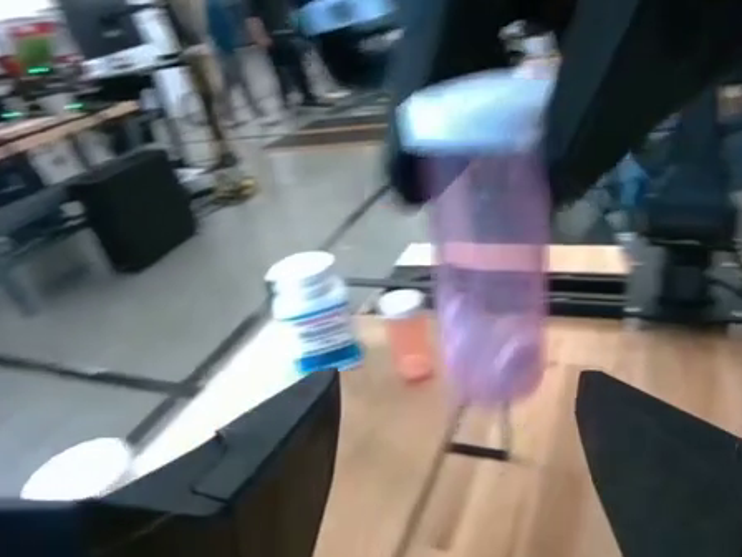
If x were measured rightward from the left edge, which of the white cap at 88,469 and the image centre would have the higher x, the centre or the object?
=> The centre
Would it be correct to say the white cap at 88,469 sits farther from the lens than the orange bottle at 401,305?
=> No
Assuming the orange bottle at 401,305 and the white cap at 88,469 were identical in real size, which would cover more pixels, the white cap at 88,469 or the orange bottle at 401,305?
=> The white cap
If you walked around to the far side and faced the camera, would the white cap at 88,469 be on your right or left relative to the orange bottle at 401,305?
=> Right
